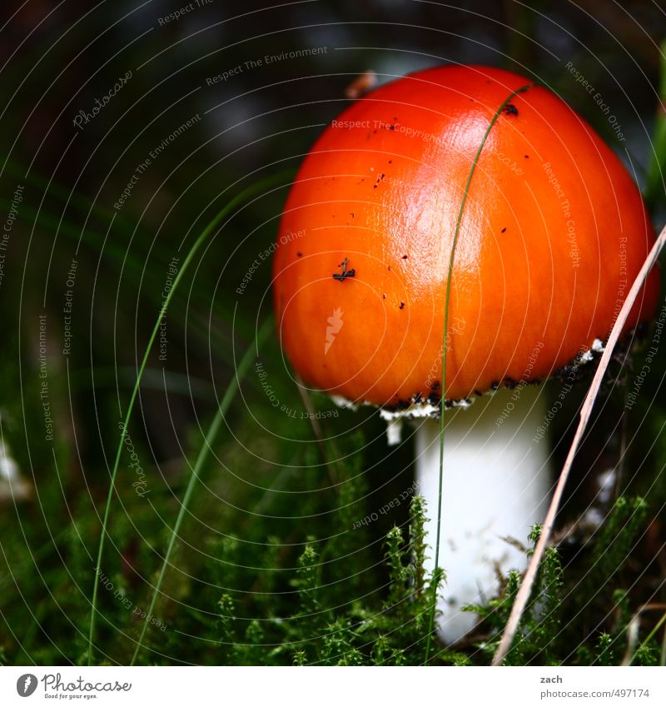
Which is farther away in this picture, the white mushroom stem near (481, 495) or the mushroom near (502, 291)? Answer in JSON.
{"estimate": "white mushroom stem"}
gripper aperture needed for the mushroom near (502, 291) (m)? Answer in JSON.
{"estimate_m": 0.067}
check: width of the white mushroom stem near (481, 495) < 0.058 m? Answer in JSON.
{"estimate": true}
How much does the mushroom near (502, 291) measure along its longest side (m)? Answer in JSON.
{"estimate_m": 0.099}
